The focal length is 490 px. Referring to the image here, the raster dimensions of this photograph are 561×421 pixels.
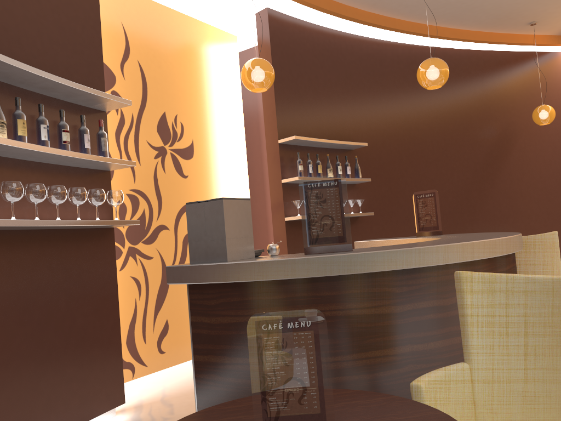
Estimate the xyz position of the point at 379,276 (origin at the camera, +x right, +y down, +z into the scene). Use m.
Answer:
(0.49, 0.32, 2.40)

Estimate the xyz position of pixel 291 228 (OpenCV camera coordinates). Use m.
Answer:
(0.12, 0.20, 5.42)

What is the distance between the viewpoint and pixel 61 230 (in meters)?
3.15

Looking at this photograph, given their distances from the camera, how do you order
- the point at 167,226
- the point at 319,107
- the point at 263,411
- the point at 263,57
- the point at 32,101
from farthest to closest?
1. the point at 319,107
2. the point at 263,57
3. the point at 167,226
4. the point at 32,101
5. the point at 263,411

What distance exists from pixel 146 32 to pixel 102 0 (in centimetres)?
53

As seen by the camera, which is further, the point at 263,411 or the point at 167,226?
the point at 167,226

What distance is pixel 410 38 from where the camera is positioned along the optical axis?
6953 mm

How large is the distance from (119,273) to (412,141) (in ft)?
14.4

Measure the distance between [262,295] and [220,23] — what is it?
178 inches

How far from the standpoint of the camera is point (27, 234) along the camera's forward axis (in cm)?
291

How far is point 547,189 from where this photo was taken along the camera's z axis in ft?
24.9

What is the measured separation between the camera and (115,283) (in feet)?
11.6

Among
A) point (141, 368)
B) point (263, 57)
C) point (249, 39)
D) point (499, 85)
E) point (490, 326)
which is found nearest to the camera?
point (490, 326)

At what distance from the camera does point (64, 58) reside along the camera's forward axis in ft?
10.9

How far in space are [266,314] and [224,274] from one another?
1.20 m

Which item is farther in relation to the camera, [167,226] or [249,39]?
[249,39]

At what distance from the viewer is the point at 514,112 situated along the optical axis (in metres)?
7.55

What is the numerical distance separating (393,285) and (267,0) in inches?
165

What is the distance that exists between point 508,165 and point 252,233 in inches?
236

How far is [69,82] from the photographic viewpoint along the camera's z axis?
3.01 m

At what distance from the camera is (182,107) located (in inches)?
210

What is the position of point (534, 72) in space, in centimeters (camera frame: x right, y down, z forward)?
(402, -219, 770)

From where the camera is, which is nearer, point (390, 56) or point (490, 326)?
point (490, 326)
